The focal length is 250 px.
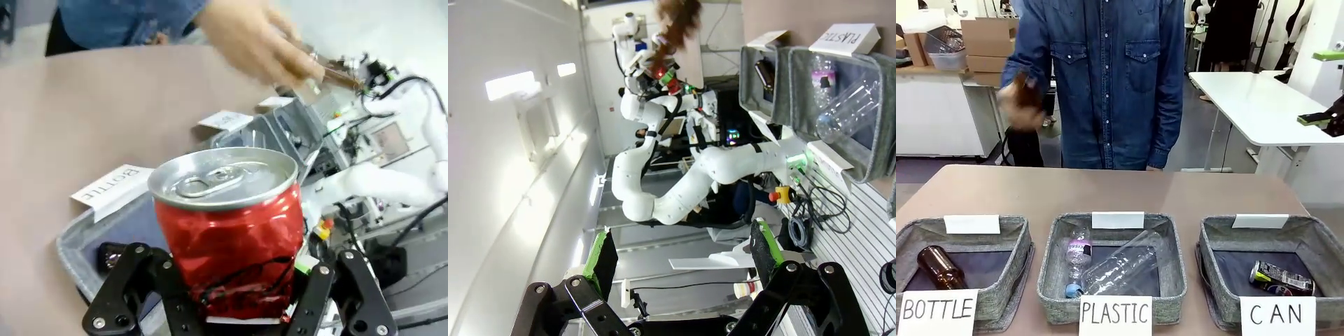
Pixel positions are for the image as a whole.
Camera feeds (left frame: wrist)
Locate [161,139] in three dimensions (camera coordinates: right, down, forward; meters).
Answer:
(-0.154, -0.095, 0.554)

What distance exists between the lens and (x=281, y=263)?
95mm

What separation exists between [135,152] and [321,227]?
2.623ft

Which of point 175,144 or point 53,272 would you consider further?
point 175,144

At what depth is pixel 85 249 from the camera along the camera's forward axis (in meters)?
0.354

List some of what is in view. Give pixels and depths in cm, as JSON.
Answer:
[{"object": "BOTTLE basket", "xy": [77, 256], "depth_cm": 33.0}, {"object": "red can", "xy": [231, 224], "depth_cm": 8.6}]

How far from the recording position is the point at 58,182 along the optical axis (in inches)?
14.09

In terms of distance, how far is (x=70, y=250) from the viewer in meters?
0.320

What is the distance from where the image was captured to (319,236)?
964mm

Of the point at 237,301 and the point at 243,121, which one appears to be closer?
the point at 237,301

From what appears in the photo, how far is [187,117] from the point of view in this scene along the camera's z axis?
634mm

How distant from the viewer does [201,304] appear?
3.78 inches

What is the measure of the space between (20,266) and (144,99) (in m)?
0.440

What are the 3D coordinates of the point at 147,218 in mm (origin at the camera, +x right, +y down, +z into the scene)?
(-157, 72, 464)

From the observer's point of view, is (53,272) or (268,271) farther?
(53,272)

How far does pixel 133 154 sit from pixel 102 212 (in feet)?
0.611

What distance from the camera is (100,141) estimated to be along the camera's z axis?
44.2cm

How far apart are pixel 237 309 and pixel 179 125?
0.559 meters
